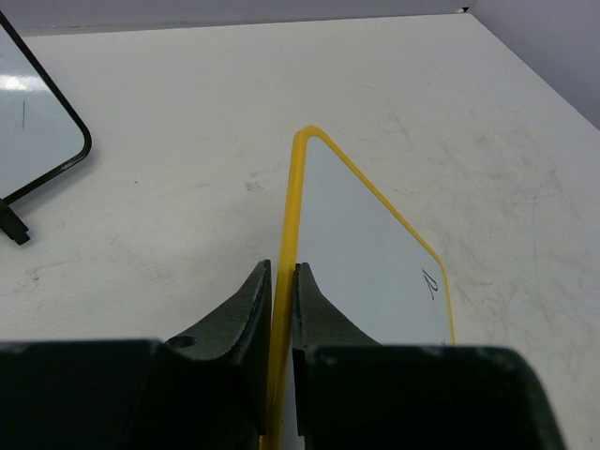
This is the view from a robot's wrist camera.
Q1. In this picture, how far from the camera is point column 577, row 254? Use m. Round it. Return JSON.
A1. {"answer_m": 0.44}

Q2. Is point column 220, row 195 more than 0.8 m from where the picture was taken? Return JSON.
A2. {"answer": false}

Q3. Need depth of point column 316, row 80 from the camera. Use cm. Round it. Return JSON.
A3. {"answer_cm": 48}

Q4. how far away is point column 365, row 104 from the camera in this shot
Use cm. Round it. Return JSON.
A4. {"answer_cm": 48}

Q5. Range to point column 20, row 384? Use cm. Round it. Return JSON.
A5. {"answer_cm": 3}

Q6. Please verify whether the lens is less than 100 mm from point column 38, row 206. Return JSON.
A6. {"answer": false}

